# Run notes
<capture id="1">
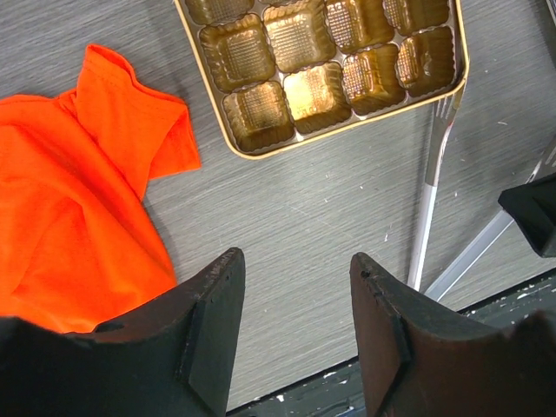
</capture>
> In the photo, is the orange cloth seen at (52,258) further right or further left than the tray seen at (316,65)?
Left.
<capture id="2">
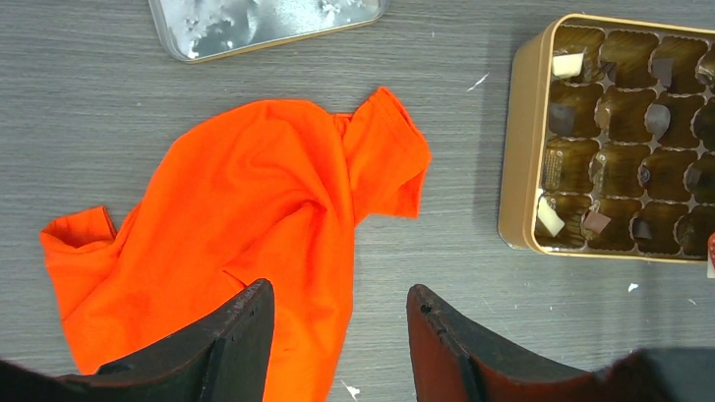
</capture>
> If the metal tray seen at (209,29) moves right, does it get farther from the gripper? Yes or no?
No.
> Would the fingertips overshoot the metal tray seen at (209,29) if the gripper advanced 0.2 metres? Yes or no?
No.
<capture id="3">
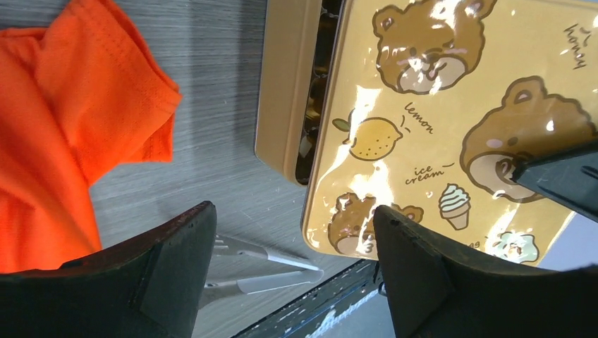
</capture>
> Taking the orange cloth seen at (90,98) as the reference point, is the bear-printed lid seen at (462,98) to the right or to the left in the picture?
Right.
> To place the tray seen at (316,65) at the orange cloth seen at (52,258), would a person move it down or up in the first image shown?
Down.
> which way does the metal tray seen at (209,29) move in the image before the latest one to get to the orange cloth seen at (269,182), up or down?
Down.
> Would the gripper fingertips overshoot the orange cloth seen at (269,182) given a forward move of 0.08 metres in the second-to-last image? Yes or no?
No.
